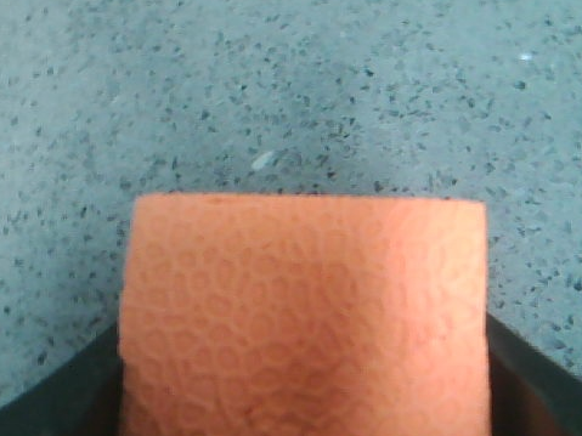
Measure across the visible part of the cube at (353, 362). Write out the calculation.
Physical span ≈ 5.6 cm
Endpoints: (123, 362), (489, 362)
Span in the image = 489 − 123 = 366 px
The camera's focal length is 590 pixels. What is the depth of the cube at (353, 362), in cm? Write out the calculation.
Distance from the camera = focal length × physical span ÷ span in the image = 590 × 5.6 ÷ 366 = 9.0 cm
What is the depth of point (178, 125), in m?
0.173
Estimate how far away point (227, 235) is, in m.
0.097
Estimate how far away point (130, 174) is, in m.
0.171
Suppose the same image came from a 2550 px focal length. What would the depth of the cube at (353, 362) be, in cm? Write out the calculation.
Distance from the camera = focal length × physical span ÷ span in the image = 2550 × 5.6 ÷ 366 = 39.0 cm
